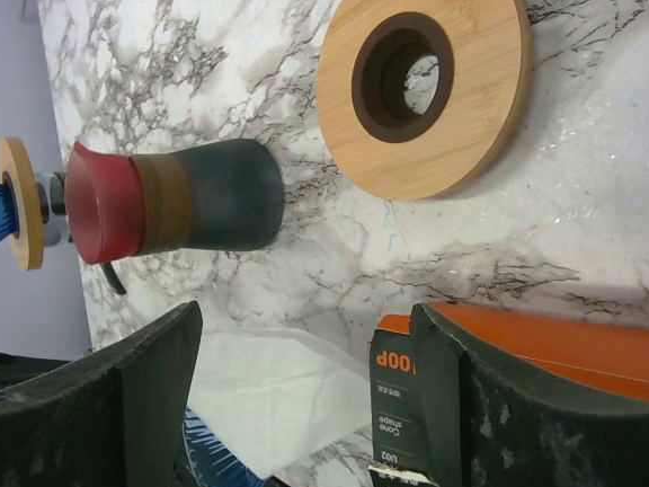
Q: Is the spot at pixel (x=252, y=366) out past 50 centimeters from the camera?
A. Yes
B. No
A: B
